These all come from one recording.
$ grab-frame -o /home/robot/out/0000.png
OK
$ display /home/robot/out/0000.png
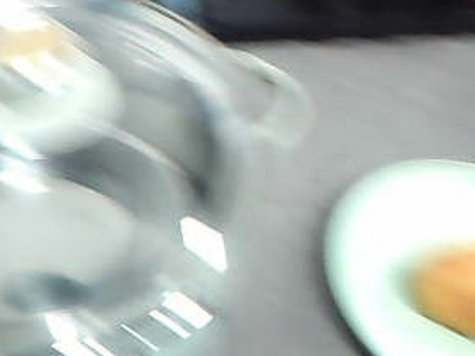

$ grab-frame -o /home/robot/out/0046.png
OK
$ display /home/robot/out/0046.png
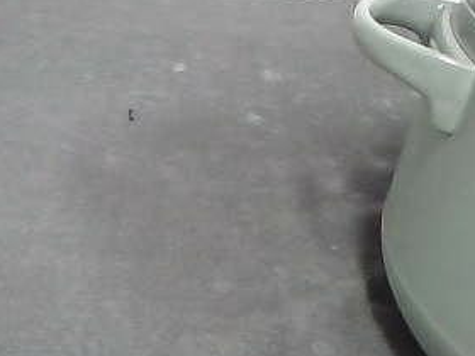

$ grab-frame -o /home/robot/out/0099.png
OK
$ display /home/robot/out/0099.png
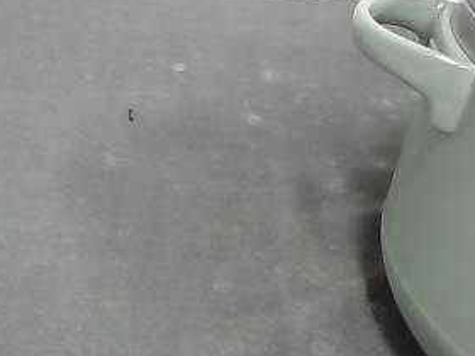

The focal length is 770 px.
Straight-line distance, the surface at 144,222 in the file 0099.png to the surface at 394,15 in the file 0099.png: 5.9 inches.
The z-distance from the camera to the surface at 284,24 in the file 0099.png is 25.7 inches.
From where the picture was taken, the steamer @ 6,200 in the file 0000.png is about 19.2 inches away.
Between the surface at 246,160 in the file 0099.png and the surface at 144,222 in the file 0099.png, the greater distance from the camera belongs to the surface at 246,160 in the file 0099.png.
